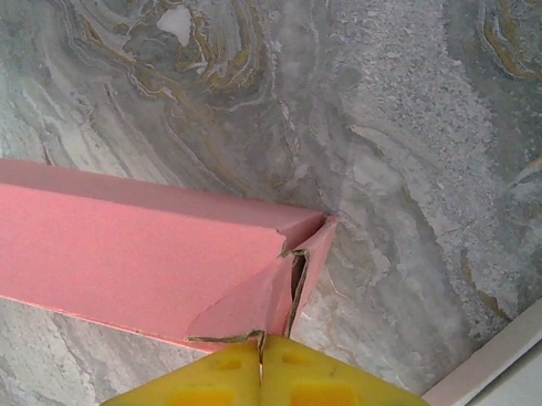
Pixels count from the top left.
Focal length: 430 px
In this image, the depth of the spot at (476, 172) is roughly 21cm.
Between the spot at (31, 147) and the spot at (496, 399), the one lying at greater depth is the spot at (31, 147).
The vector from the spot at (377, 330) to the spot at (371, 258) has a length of 4cm.
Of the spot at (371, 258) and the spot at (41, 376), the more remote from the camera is the spot at (41, 376).
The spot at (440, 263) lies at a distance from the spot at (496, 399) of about 6cm.
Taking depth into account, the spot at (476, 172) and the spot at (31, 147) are 25cm apart.
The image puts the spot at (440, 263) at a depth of 21cm.
